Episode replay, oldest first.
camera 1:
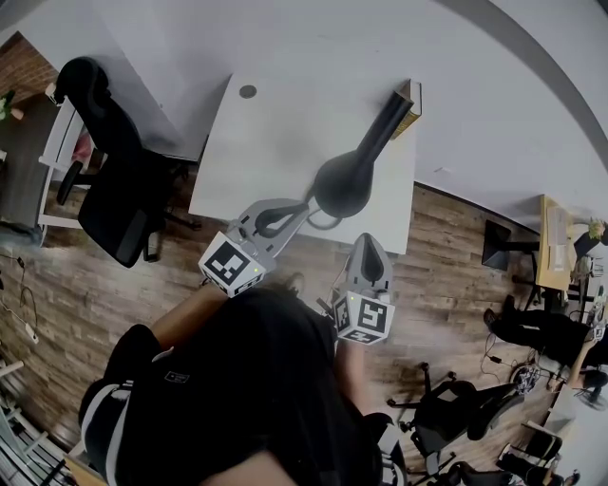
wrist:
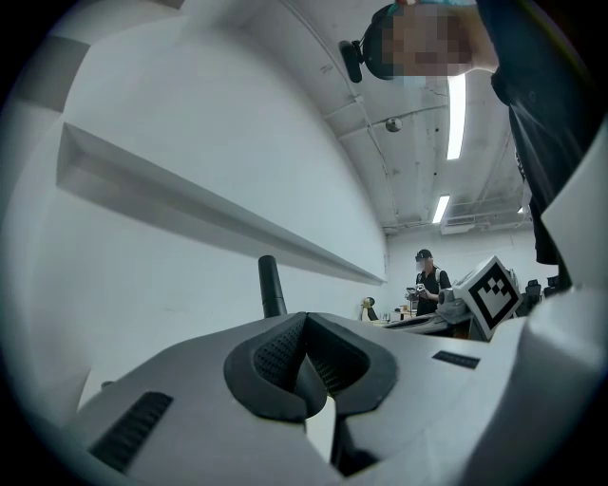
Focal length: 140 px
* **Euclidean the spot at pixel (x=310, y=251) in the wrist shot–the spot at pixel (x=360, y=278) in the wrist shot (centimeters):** 137.9
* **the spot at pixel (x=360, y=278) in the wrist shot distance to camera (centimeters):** 214.5
